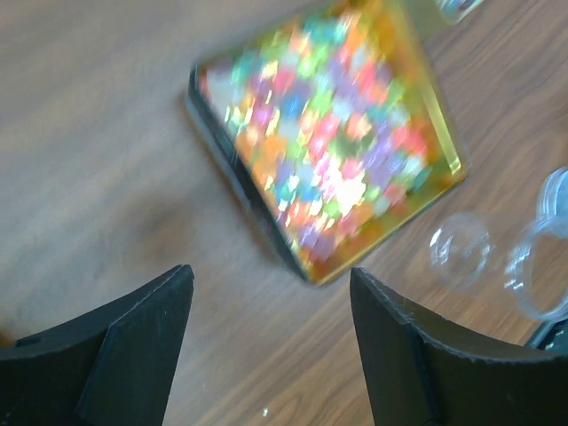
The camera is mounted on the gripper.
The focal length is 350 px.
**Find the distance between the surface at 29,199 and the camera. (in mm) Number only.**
219

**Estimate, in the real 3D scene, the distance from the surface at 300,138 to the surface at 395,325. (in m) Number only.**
0.209

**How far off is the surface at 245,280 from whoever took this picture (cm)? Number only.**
27.7

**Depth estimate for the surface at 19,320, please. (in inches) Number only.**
8.7

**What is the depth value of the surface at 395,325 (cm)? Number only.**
8.7

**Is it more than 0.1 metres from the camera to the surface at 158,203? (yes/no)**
yes

